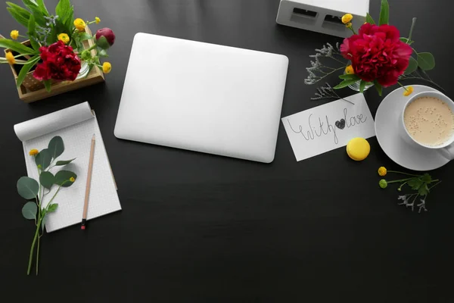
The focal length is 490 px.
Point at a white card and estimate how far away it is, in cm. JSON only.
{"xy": [328, 126], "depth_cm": 102.2}
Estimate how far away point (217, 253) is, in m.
0.976
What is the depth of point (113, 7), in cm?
106.0
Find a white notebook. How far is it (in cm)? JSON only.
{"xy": [79, 149], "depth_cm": 99.6}
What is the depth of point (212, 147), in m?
0.995
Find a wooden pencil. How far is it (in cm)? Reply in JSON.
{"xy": [88, 185], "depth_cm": 97.9}
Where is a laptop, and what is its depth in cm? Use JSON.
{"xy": [202, 98], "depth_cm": 100.8}
